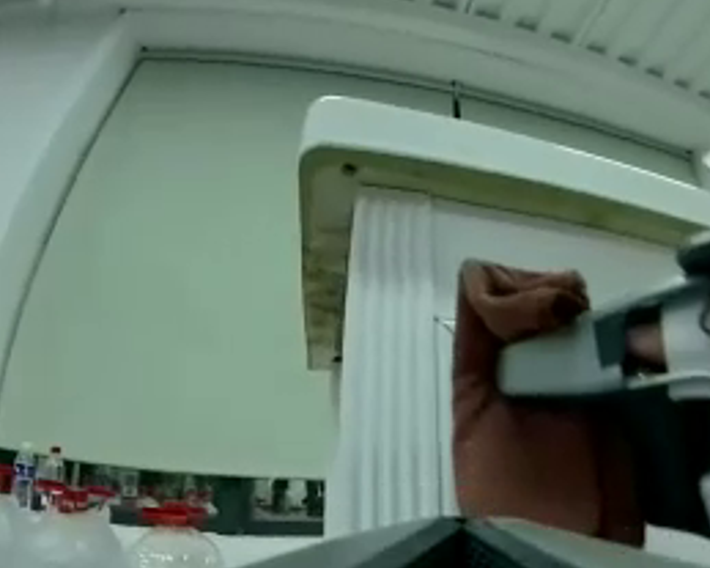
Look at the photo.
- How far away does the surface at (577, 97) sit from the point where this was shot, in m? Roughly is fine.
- about 2.08 m
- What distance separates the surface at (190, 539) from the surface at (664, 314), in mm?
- about 1060 mm
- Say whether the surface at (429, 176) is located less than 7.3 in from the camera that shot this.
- no
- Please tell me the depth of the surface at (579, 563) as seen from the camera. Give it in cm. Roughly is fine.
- about 7 cm
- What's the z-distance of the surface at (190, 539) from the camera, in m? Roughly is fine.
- about 0.86 m
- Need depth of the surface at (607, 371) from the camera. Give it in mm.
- about 119 mm
